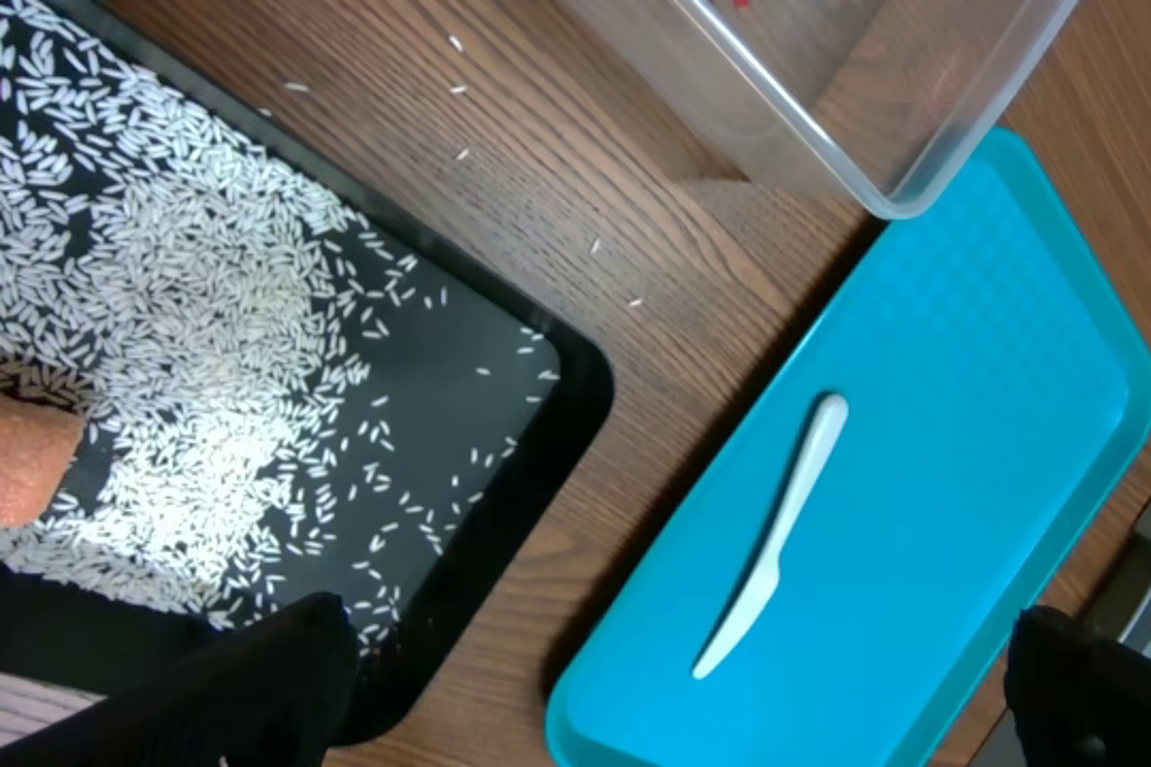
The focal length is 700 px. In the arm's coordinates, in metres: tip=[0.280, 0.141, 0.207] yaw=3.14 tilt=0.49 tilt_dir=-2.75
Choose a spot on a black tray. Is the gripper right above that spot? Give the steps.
Black tray: pixel (90, 642)
Spot straight below the gripper: (445, 339)
Error right in the picture ≈ -0.128 m
Error up in the picture ≈ -0.092 m
Picture right, in the arm's axes = (cos(yaw), sin(yaw)) = (cos(3.14), sin(3.14)) = (-1.000, 0.002)
Picture up, in the arm's axes = (-sin(yaw), cos(yaw)) = (-0.002, -1.000)
Move = error right × picture right + error up × picture up = -0.128 × (-1.000, 0.002) + (-0.092) × (-0.002, -1.000) = (0.128, 0.092) m
New position = tip + move = (0.280, 0.141) + (0.128, 0.092) = (0.408, 0.233) m
Distance to move = √(0.128² + 0.092²) = 0.158 m
Lined up (within 0.02 m)? 0.158 ≥ 0.02, so no
